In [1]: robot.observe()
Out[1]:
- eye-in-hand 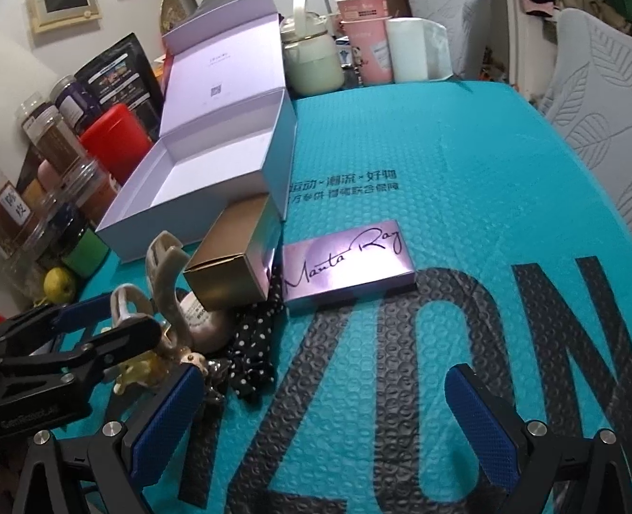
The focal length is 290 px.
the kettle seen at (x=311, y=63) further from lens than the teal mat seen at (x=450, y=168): yes
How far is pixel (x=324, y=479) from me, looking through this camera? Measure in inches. about 5.0in
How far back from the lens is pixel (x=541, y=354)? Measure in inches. about 5.2in
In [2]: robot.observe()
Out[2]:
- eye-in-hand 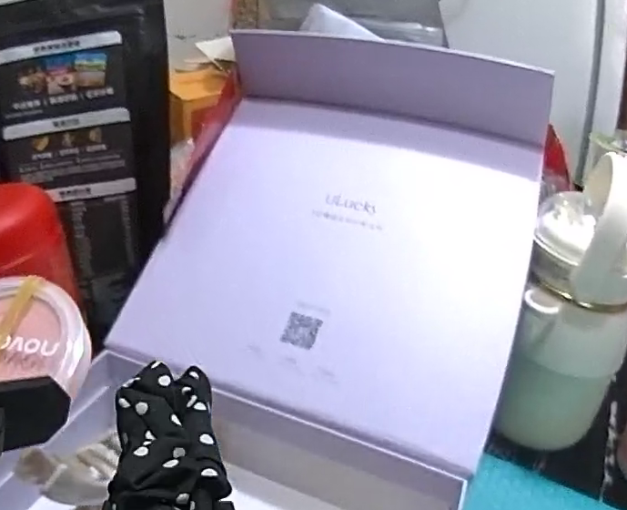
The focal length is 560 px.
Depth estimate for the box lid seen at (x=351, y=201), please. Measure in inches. about 13.6in
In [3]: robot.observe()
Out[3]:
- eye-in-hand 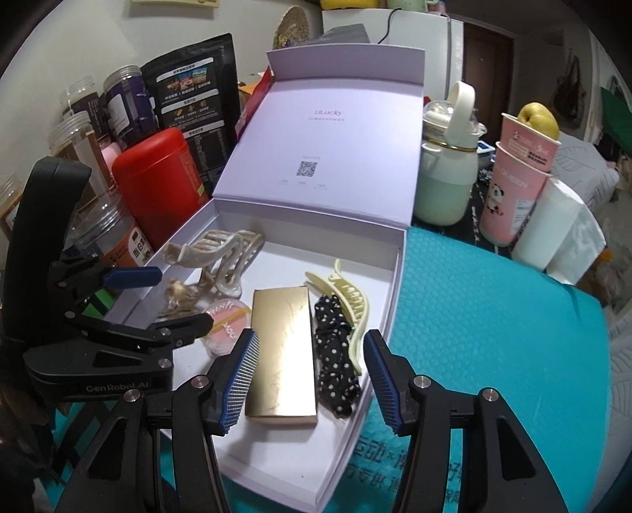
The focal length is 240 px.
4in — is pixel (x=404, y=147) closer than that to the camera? no
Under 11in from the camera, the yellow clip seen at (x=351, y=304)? yes
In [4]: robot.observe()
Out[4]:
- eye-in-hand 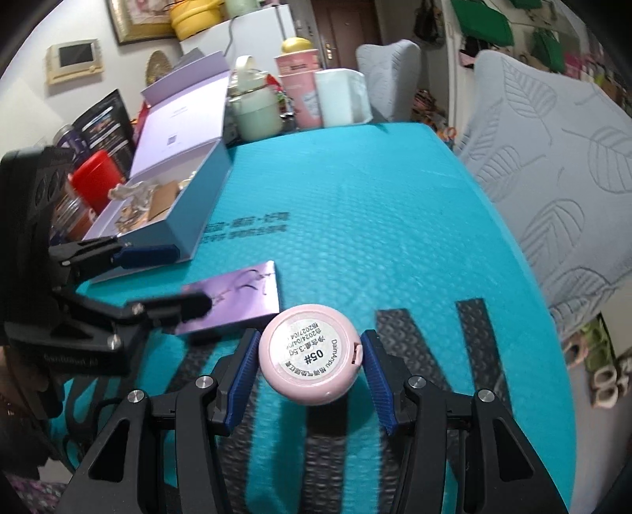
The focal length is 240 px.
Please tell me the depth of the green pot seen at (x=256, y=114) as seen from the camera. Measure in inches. about 15.7in
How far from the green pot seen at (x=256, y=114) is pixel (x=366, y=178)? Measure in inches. about 11.3in
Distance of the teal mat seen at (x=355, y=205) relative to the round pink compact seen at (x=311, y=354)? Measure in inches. about 7.1in
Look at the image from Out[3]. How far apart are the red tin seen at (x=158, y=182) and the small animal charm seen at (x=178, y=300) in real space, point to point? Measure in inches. about 5.2in
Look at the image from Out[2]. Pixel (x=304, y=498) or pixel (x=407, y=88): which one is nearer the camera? pixel (x=304, y=498)
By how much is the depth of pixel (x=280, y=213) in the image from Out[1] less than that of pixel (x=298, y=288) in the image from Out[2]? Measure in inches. 2.4in
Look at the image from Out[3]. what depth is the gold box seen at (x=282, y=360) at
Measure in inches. about 5.9in
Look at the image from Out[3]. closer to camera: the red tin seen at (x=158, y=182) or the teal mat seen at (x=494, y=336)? the teal mat
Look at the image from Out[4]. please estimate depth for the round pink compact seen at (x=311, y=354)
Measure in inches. about 4.1in
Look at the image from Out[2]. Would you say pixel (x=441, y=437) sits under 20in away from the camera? yes
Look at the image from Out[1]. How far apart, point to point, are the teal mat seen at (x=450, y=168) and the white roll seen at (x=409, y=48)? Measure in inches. about 10.8in
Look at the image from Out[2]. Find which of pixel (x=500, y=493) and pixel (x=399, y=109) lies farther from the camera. pixel (x=399, y=109)
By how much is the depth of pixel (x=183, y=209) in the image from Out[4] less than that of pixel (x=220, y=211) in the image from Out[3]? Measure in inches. 1.6in
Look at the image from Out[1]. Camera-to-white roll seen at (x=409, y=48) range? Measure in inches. about 14.5in
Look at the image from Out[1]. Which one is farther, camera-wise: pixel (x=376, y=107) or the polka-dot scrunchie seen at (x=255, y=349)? pixel (x=376, y=107)
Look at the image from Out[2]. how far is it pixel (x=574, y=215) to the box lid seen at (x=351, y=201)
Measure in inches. about 5.5in
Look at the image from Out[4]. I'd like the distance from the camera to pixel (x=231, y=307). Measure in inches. about 6.8in
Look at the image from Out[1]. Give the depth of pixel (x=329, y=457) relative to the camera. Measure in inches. about 5.3in
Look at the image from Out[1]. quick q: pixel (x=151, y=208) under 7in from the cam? no
